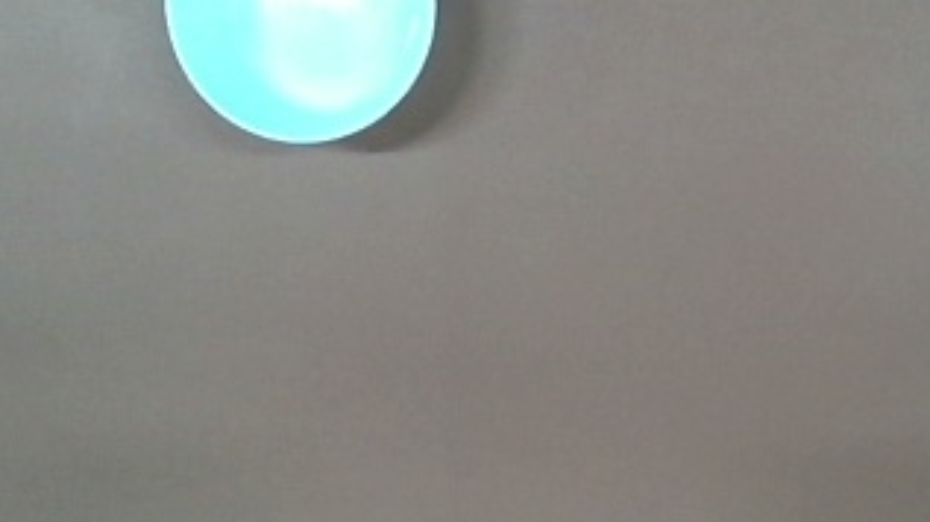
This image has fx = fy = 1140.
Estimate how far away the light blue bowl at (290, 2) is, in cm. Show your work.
Physical span ≈ 11.9 cm
Endpoints: (165, 2), (435, 2)
Apparent span = 435 - 165 = 270 px
Depth = focal length × physical span / apparent span = 1140 × 11.9 / 270 = 50.2 cm
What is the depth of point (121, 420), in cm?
57.4
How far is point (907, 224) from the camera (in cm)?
53.2
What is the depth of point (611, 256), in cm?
54.4
